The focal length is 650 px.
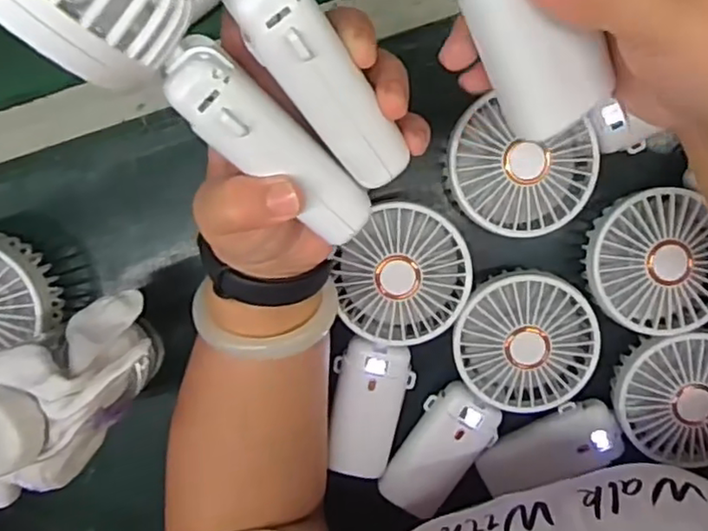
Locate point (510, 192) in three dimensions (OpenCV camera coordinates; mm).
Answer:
(94, -43, 382)

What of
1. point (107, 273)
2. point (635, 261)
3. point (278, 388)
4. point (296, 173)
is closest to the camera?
point (296, 173)

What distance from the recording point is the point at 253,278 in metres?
0.319

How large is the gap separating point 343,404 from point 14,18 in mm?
291

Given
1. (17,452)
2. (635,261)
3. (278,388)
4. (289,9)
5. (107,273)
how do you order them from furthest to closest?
(107,273), (635,261), (278,388), (17,452), (289,9)

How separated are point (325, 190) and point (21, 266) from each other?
245 millimetres

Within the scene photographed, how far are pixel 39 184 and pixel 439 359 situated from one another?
0.289 meters

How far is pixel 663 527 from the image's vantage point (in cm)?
26.9

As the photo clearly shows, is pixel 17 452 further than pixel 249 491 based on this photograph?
No

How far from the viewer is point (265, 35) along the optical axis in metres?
0.220

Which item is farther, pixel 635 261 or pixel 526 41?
pixel 635 261

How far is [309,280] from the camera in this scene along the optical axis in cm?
34.0

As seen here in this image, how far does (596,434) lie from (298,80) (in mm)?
303

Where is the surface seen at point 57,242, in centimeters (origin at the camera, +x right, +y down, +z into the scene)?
(-19.5, -1.5, 44.3)

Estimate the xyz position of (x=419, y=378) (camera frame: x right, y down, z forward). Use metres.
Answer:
(0.044, 0.074, 0.420)

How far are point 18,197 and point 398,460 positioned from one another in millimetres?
305

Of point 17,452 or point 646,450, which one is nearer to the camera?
point 17,452

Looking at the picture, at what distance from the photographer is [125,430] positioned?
1.511ft

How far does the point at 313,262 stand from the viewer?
0.332m

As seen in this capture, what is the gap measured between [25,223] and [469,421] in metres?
0.317

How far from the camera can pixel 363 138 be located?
251 mm

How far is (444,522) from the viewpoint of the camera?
323 millimetres

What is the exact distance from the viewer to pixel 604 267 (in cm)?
39.2
